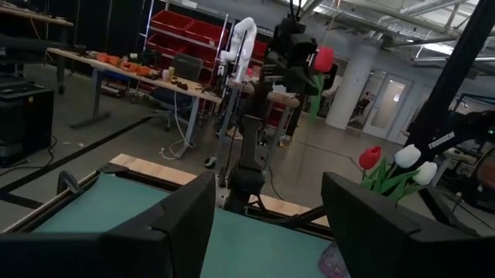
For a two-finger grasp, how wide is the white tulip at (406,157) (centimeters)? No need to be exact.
Looks like 5 centimeters.

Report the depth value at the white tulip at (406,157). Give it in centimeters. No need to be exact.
48 centimeters.

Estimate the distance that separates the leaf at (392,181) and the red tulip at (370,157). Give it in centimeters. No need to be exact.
I'd say 9 centimeters.

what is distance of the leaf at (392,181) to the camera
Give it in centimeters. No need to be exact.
About 50 centimeters.

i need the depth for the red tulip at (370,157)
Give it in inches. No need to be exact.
The camera is 18 inches from the red tulip at (370,157).

